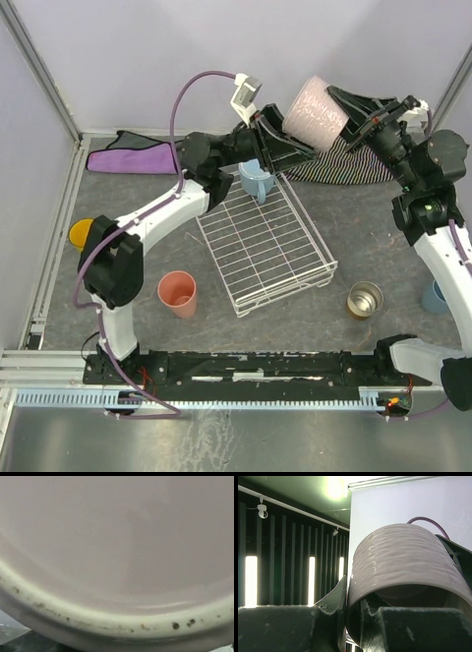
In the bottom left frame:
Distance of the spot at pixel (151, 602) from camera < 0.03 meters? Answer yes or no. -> No.
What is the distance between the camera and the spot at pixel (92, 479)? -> Around 7.4 centimeters.
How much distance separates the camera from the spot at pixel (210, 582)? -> Around 6.3 centimeters.
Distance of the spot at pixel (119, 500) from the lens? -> Around 7.2 centimeters.
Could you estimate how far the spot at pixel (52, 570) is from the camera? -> Around 7.2 centimeters.
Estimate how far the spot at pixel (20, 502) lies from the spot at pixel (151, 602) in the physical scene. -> Around 3.4 centimeters.
